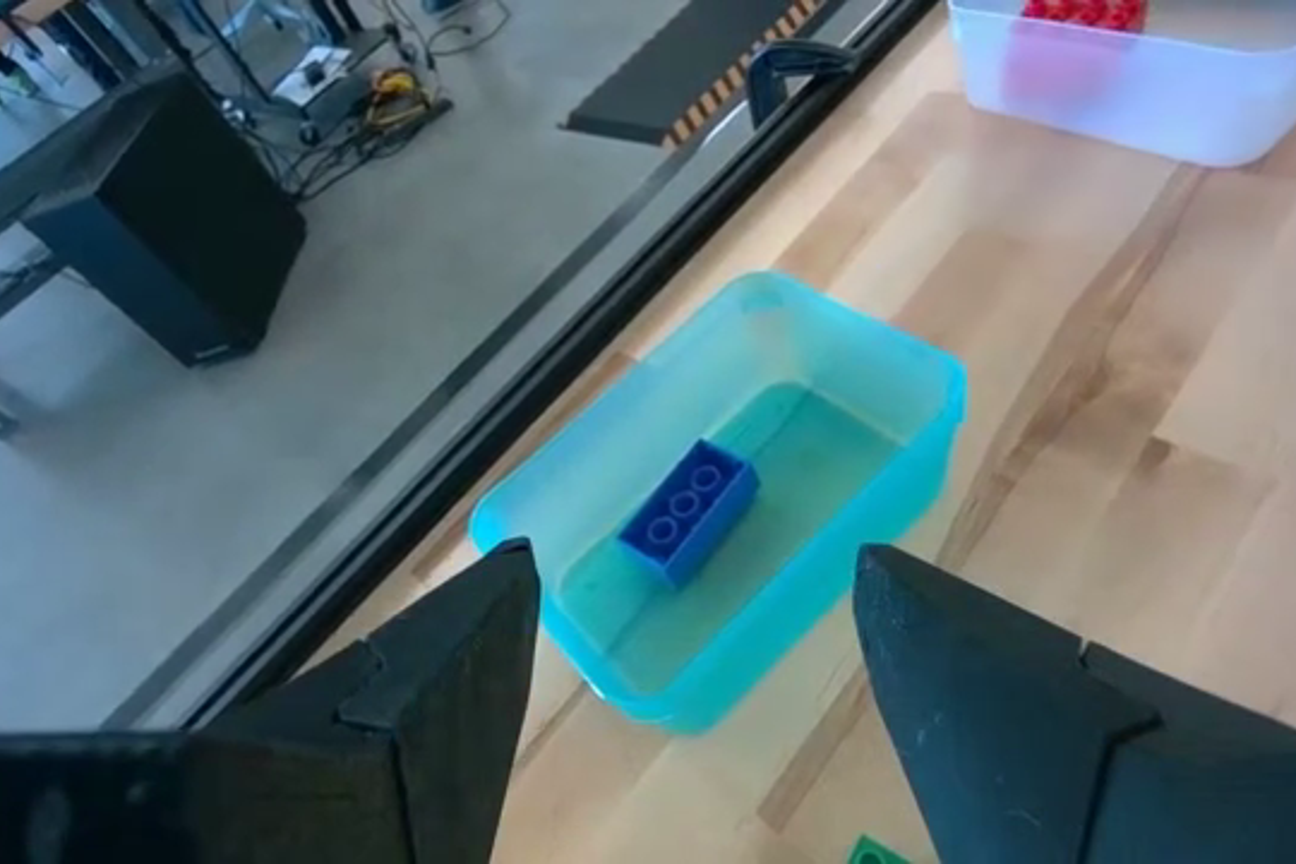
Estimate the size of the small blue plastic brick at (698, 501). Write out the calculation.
True size ~ 6.4 cm
Opposite edges: (649, 564), (735, 456)
Size in pixels = sqrt((735 - 649)**2 + (564 - 456)**2) = 138 px
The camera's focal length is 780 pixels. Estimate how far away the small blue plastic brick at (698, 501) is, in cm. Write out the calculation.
Distance = focal length * true size / size in pixels = 780 * 6.4 / 138 = 36.2 cm
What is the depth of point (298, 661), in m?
0.401
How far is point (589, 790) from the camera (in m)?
0.315
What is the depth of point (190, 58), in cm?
273.3
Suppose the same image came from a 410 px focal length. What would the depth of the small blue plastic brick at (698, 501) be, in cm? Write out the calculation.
Distance = focal length * true size / size in pixels = 410 * 6.4 / 138 = 19.0 cm
